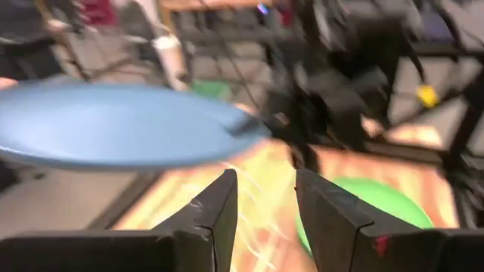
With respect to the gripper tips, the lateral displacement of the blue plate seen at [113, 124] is 0.133 metres left.
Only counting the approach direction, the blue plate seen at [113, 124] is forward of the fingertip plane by 0.123 metres.
